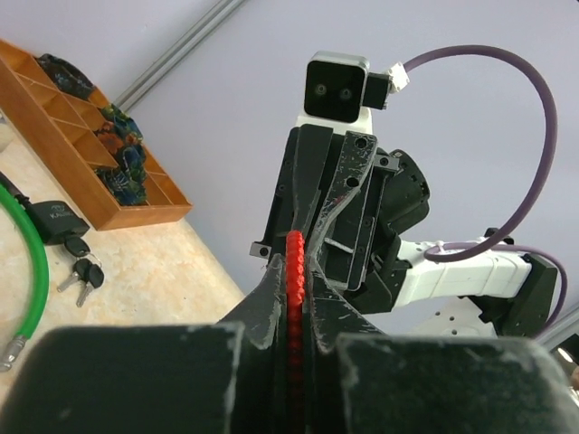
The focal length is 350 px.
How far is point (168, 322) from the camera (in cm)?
49.8
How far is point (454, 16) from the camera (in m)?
0.77
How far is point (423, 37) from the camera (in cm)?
77.7
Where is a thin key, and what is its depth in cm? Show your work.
Pixel: (75, 244)
Edges: (67, 237), (85, 255)
Span in pixels = √((85 - 67)² + (255 - 237)²) = 25 px
Actual span ≈ 3.0 cm
Depth = focal length · actual span / span in pixels = 350 · 3.0 / 25 = 42.0 cm
